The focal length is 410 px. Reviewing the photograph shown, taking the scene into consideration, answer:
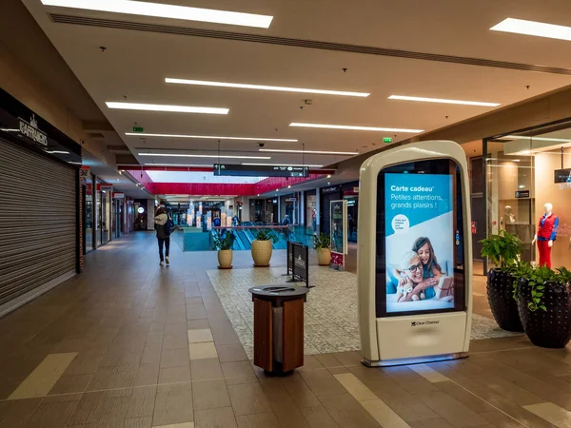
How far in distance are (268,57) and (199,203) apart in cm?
4768

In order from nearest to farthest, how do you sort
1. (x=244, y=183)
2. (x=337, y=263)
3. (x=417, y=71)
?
1. (x=417, y=71)
2. (x=337, y=263)
3. (x=244, y=183)

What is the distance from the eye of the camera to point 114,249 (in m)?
16.4

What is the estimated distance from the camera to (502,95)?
268 inches

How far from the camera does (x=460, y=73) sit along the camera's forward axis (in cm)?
573

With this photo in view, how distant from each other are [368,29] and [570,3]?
185 cm

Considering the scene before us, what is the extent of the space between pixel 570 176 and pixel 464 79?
13.1 feet

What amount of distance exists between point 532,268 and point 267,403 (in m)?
3.45

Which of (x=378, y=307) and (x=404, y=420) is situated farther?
(x=378, y=307)

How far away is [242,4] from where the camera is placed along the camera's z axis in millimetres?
3801

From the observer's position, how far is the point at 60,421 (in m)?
2.77

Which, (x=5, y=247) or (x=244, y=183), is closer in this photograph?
(x=5, y=247)

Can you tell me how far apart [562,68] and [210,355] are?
5803mm

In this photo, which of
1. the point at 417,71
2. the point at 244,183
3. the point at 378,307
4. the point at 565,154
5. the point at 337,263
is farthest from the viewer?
the point at 244,183

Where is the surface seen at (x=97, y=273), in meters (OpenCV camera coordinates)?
(-4.49, 1.42, 9.83)

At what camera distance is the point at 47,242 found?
780 cm

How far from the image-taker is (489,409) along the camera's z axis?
2936 mm

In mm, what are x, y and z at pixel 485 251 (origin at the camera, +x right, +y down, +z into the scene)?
(2545, 478, 5230)

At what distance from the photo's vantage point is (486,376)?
140 inches

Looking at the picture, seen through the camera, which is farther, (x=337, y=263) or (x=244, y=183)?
(x=244, y=183)

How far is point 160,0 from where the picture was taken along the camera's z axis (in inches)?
147

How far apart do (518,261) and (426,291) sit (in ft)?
6.16

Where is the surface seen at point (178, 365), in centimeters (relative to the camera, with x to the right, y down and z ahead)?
(-98, 140, 379)
